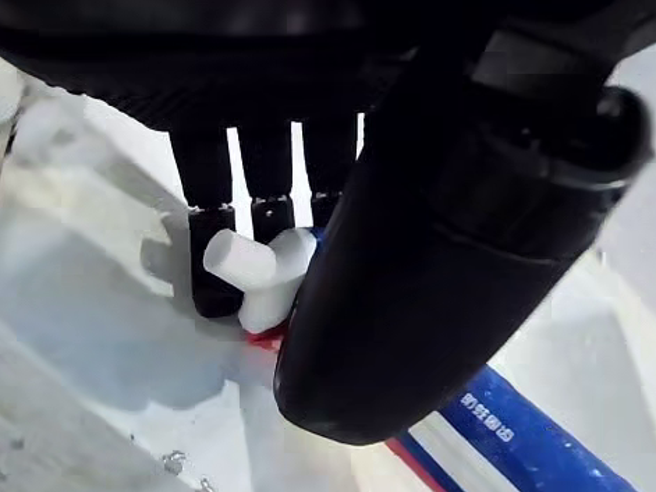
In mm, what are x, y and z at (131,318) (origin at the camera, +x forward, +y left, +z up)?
(153, 73, -27)

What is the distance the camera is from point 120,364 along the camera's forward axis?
143mm

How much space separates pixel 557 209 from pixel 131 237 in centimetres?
16.1

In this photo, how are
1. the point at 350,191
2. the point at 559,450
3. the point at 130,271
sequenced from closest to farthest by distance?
the point at 350,191, the point at 559,450, the point at 130,271

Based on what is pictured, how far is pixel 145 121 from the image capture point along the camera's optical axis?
0.078m

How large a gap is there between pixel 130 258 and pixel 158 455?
0.239 ft

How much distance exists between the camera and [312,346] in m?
0.069

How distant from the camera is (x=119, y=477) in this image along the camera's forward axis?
0.136 meters

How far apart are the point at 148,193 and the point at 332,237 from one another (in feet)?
0.481

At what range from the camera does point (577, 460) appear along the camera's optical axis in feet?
0.312

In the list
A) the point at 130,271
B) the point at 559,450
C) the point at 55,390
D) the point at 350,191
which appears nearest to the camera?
the point at 350,191

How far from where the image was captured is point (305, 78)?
2.59 inches

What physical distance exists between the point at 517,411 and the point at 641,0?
0.086m

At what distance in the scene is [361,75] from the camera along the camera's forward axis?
0.215ft

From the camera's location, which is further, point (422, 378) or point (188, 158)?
point (188, 158)

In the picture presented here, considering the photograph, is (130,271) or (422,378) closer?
(422,378)

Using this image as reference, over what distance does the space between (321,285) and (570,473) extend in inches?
2.83

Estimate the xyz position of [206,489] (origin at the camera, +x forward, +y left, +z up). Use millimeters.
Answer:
(140, 40, -81)

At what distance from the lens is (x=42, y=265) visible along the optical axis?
0.145 meters

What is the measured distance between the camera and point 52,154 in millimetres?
167

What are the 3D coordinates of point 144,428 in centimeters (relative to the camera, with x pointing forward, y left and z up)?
(13.8, 6.1, -6.0)

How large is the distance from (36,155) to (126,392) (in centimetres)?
10.1

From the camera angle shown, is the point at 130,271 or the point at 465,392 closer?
the point at 465,392
